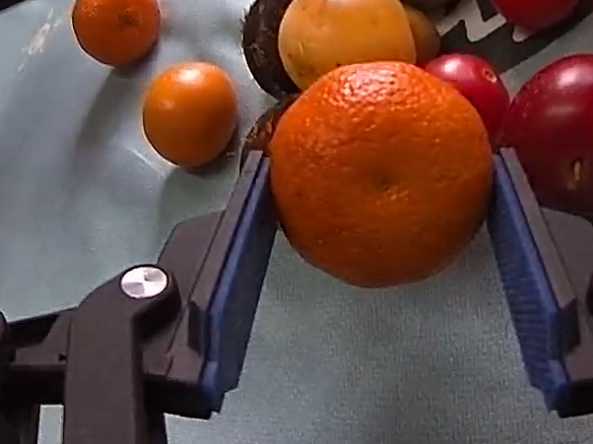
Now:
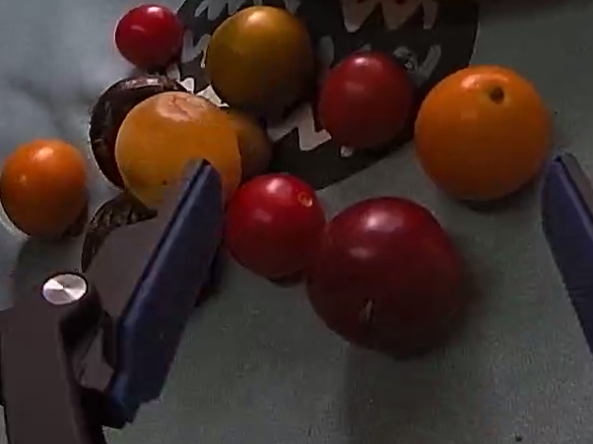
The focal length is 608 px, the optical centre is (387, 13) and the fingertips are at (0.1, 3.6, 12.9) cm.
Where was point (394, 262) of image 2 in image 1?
out of view
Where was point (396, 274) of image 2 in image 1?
out of view
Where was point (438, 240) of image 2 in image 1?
out of view
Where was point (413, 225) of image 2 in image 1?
out of view
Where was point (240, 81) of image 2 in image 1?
out of view
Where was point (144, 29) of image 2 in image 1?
out of view
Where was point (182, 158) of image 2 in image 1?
[355, 37]
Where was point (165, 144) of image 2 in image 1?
[336, 24]
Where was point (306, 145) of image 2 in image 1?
[475, 35]
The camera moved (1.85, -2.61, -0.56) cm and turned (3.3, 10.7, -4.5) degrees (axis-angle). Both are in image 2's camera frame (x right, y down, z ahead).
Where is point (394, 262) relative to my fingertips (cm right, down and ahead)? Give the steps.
Same point in image 1: out of view, so can't triangulate
Depth ≈ 13.3 cm
Right of the camera ≈ 0.2 cm
Down from the camera ≈ 5.8 cm
Offset = (right, down, depth) − fingertips = (0.2, 5.8, 13.3) − (0.1, 3.6, 12.9) = (0.1, 2.2, 0.4) cm
Would closing now pinch that exact spot? no
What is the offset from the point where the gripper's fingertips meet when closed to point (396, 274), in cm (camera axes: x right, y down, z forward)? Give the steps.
Same point in image 1: out of view, so can't triangulate
Depth ≈ 13.2 cm
Right of the camera ≈ 0.2 cm
Down from the camera ≈ 6.1 cm
Offset = (right, down, depth) − fingertips = (0.2, 6.1, 13.2) − (0.1, 3.6, 12.9) = (0.1, 2.5, 0.3) cm
Would closing now pinch that exact spot? no
